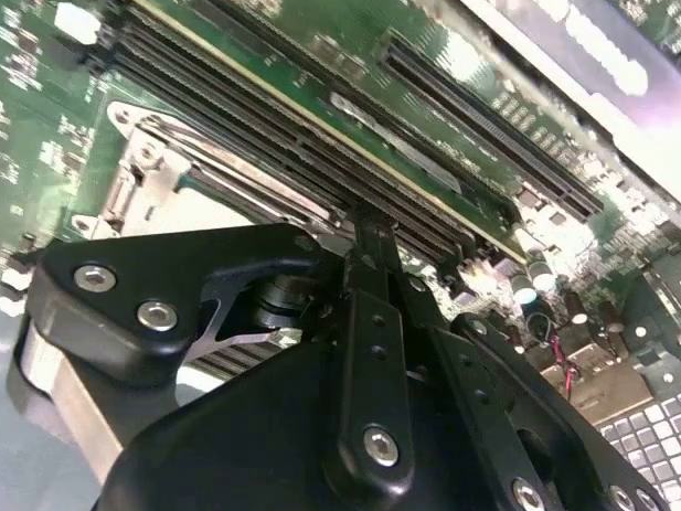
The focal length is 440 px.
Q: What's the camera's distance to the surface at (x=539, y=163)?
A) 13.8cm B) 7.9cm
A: A
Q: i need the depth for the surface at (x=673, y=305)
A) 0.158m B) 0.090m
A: A
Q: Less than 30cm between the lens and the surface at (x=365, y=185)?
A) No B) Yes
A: B
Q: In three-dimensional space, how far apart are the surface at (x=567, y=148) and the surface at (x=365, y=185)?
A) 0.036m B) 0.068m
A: B
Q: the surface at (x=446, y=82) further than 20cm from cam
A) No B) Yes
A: A
